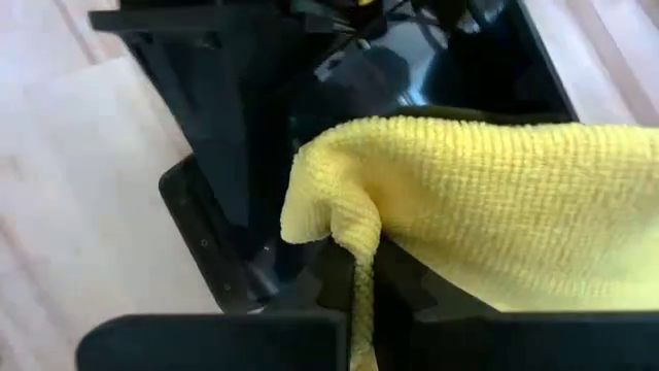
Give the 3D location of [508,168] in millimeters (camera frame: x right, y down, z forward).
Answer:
(44, -4, 80)

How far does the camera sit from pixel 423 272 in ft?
0.237

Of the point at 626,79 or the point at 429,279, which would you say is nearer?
the point at 429,279

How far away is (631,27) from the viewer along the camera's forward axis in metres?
0.304

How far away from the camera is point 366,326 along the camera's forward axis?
3.27 inches

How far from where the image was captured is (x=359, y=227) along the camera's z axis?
0.279ft

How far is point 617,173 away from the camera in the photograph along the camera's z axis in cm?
7.6

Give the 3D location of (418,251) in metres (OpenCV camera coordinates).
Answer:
(0.028, 0.020, 0.101)

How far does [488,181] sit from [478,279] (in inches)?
1.40

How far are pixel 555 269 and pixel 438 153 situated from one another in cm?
5.0

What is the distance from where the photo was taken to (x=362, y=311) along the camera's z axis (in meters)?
0.082

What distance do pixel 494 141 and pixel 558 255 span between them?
3.8cm

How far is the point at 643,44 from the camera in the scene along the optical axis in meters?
0.304

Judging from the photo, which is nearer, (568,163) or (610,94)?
(568,163)

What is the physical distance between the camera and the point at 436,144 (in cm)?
8.2

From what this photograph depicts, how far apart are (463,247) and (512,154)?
30mm

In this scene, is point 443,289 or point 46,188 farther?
point 46,188

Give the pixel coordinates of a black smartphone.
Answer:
(443, 71)

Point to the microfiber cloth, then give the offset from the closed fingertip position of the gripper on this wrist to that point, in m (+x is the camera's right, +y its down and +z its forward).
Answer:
(484, 206), offset (0.030, -0.013, -0.024)
